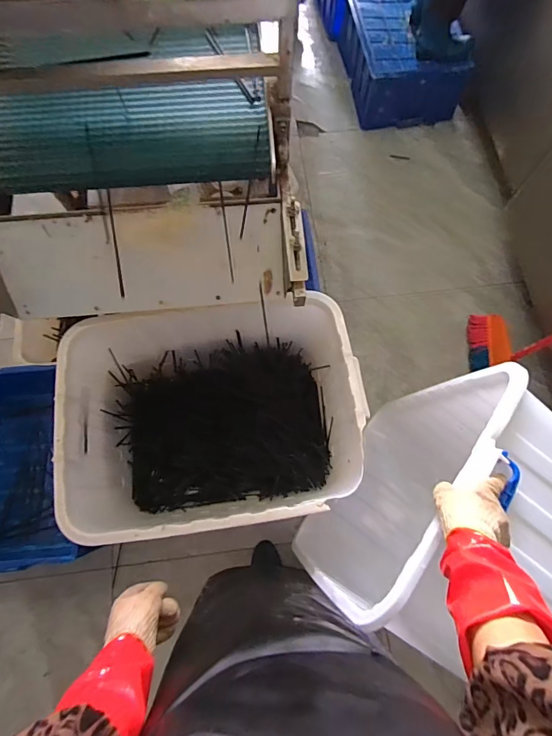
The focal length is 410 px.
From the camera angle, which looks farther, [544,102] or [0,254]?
[544,102]

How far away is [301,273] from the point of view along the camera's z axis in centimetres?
85.9

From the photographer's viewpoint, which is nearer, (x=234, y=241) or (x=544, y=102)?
(x=234, y=241)

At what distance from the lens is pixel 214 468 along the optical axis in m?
1.260

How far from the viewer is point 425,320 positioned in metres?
1.465

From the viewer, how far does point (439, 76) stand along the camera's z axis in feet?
4.931

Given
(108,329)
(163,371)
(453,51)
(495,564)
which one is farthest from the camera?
(453,51)

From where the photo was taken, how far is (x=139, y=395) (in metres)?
1.242

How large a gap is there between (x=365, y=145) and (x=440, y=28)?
0.425m

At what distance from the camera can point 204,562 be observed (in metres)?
1.190

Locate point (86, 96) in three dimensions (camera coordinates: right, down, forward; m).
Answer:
(-0.408, -0.585, 0.881)

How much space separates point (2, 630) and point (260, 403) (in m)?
0.948

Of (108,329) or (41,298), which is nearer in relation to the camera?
(41,298)

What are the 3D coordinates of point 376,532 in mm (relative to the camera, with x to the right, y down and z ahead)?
(284, 464, 1152)

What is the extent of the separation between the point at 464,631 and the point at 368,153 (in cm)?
168.0

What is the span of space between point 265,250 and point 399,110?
1.116 m

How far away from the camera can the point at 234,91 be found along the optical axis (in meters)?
0.887

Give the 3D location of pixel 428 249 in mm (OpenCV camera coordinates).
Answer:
(575, -446, 1536)

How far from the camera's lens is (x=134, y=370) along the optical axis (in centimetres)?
121.8

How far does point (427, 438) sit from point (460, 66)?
1356 mm

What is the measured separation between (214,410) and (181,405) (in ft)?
0.339

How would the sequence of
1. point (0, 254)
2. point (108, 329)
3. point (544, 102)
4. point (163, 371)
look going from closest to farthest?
1. point (0, 254)
2. point (108, 329)
3. point (163, 371)
4. point (544, 102)

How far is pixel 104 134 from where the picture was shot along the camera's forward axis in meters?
0.848
